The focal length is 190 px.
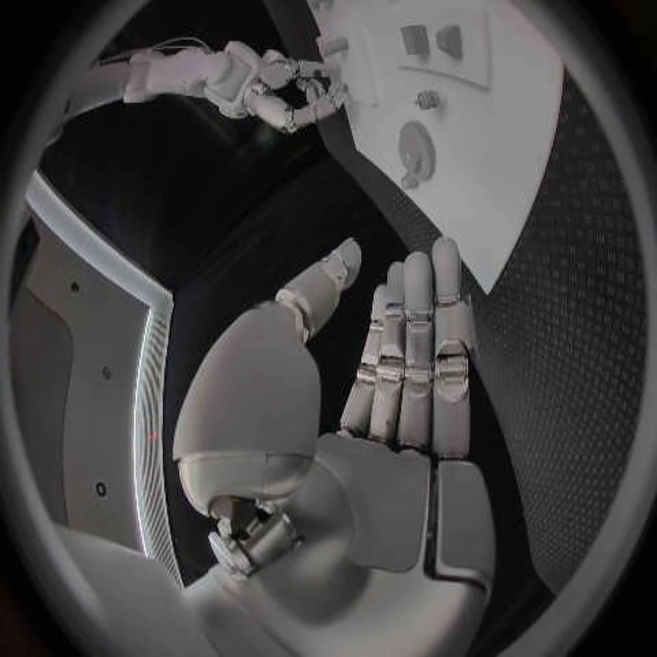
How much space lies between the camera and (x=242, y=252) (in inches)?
50.23

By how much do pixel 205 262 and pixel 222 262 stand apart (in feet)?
0.993

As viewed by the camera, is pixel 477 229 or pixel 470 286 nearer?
pixel 477 229

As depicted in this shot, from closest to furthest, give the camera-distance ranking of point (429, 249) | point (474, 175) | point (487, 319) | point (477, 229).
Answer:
1. point (474, 175)
2. point (477, 229)
3. point (487, 319)
4. point (429, 249)

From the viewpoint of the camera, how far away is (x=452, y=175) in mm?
147

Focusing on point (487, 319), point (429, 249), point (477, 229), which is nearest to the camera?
point (477, 229)

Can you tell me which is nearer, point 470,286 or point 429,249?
point 470,286

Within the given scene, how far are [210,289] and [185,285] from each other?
0.518 meters

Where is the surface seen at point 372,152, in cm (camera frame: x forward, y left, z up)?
(30.8, -8.4, 28.4)

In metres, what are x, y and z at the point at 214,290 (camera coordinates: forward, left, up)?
(1.311, 0.953, 0.233)

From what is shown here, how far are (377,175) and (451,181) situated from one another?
9.93 inches

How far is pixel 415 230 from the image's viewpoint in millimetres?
310

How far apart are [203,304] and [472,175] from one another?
1665 mm

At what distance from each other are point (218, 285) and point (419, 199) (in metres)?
1.512

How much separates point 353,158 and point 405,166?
1.072ft

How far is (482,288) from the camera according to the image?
178 millimetres

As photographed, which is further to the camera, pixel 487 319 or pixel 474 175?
pixel 487 319

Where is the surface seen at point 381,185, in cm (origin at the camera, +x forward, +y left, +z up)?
(36.5, -11.2, 25.7)

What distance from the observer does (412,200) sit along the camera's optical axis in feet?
0.866

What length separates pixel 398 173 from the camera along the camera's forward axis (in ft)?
0.854

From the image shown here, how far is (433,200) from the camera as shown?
206 millimetres

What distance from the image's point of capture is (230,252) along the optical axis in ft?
4.604

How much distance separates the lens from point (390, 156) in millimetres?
254
